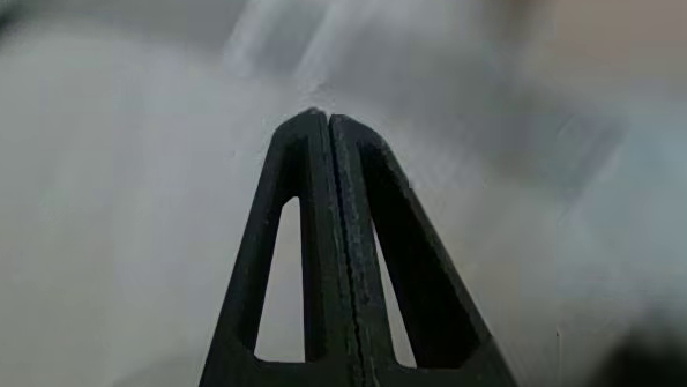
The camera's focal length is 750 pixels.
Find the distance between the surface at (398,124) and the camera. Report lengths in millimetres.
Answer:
657
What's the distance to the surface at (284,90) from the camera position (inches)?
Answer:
25.4
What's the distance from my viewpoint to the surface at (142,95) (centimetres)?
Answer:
64.1
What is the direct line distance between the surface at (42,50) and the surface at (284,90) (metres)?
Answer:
0.214
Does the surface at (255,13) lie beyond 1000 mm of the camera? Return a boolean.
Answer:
false
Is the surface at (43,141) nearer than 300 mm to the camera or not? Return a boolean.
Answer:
false
